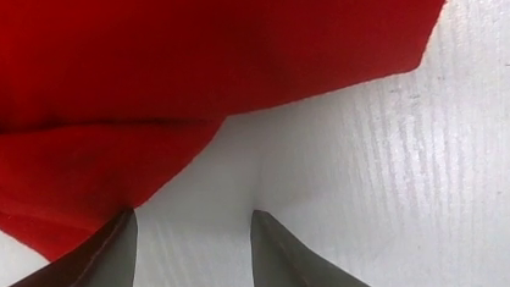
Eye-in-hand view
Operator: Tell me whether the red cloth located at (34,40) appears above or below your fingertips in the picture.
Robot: In the picture, the red cloth located at (34,40) is above the fingertips.
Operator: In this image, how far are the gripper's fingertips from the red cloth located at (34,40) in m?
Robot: It's 0.072 meters.
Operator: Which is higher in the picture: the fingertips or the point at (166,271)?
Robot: The fingertips are higher in the picture.
